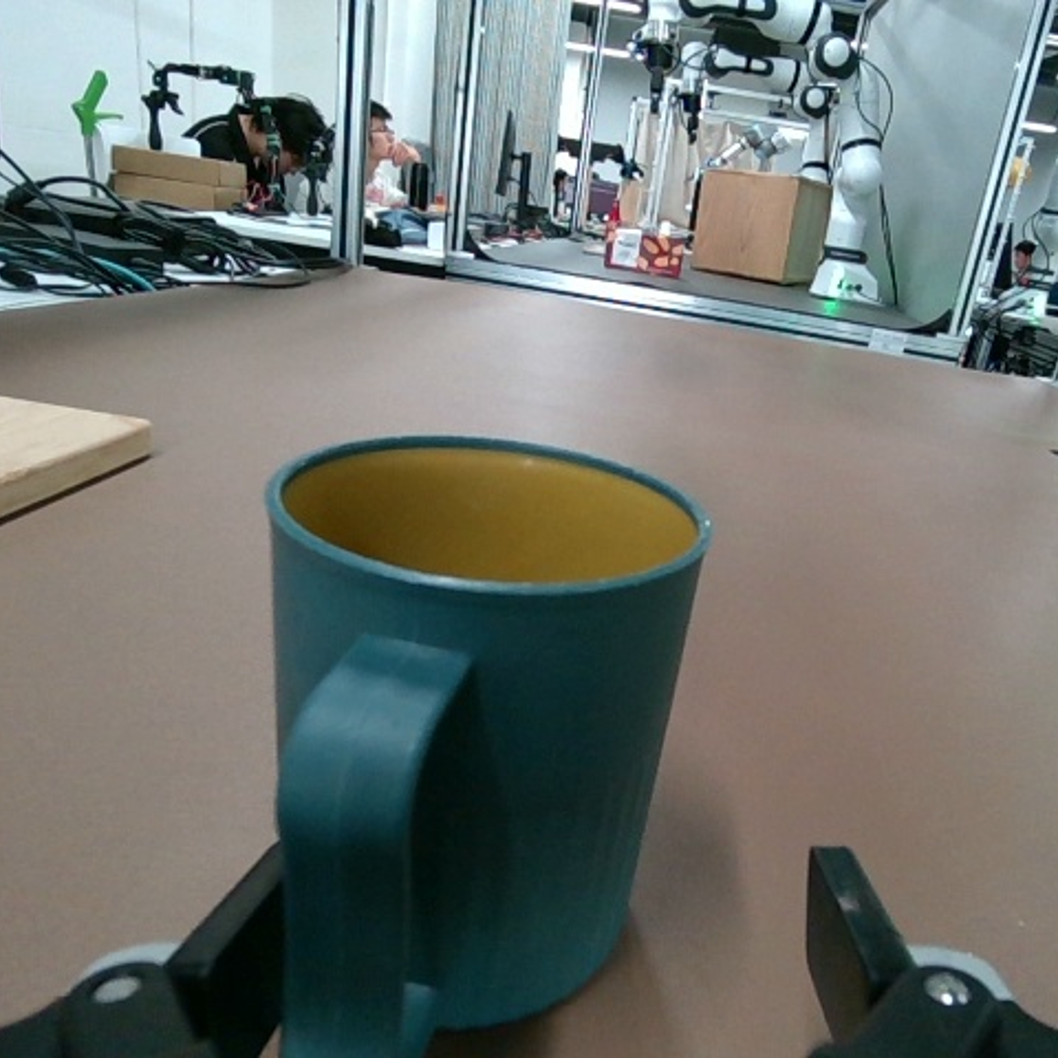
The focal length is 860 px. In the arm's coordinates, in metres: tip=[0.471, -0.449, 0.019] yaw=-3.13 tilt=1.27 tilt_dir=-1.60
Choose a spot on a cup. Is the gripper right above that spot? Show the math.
Cup: at (488, 719)
Going straight down, the gripper lands at: (549, 981)
Gap right in the image ≈ -0.016 m
Gap up in the image ≈ -0.018 m (as if seen from straight overhead; perspective puts the point's pixel above the landing spot)
Image right, in the arm's axes = (cos(yaw), sin(yaw)) = (cos(-3.13), sin(-3.13)) = (-1.000, -0.012)
Image up, in the arm's axes = (-sin(yaw), cos(yaw)) = (0.012, -1.000)
Move = gap right × image right + gap up × image up = -0.016 × (-1.000, -0.012) + (-0.018) × (0.012, -1.000) = (0.016, 0.018) m
New position = tip + move = (0.471, -0.449) + (0.016, 0.018) = (0.487, -0.431) m
Length of the move = √(0.016² + 0.018²) = 0.024 m
Lined up (within 0.02 m)? 0.024 ≥ 0.02, so no
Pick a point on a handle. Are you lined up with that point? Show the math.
Handle: at (362, 827)
Going straight down, the gripper lands at: (549, 981)
Gap right in the image ≈ -0.028 m
Gap up in the image ≈ -0.043 m (as if seen from straight overhead; perspective puts the point's pixel above the landing spot)
Image right, in the arm's axes = (cos(yaw), sin(yaw)) = (cos(-3.13), sin(-3.13)) = (-1.000, -0.012)
Image up, in the arm's axes = (-sin(yaw), cos(yaw)) = (0.012, -1.000)
Move = gap right × image right + gap up × image up = -0.028 × (-1.000, -0.012) + (-0.043) × (0.012, -1.000) = (0.027, 0.043) m
New position = tip + move = (0.471, -0.449) + (0.027, 0.043) = (0.498, -0.406) m
Length of the move = √(0.027² + 0.043²) = 0.051 m
Lined up (within 0.02 m)? 0.051 ≥ 0.02, so no
